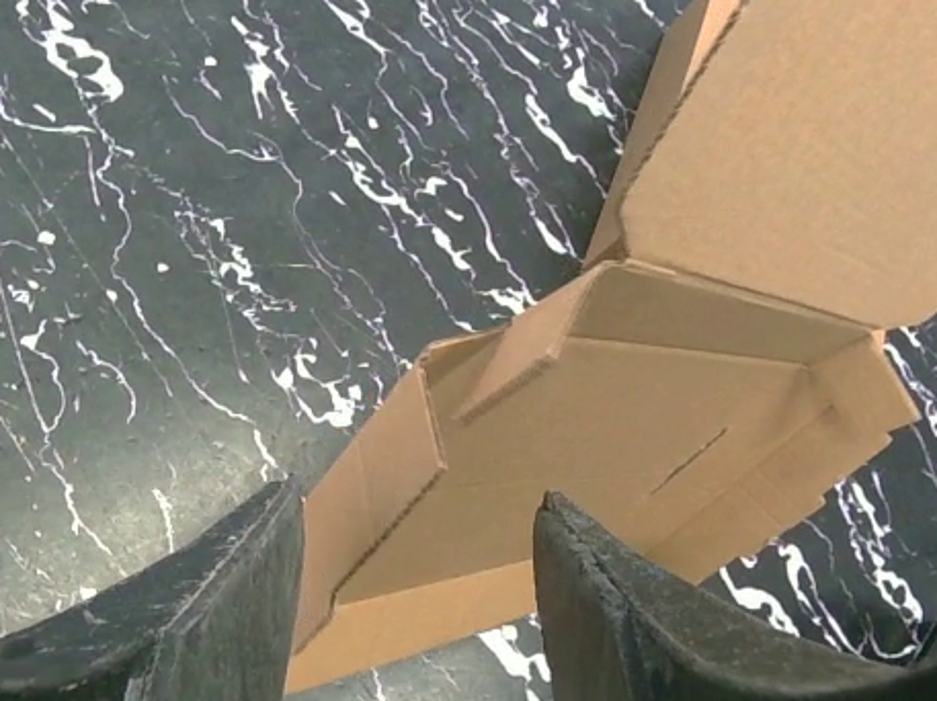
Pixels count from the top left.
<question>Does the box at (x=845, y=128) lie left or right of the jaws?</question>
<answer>right</answer>
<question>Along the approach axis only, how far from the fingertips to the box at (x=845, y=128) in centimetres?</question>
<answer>8.4 centimeters</answer>
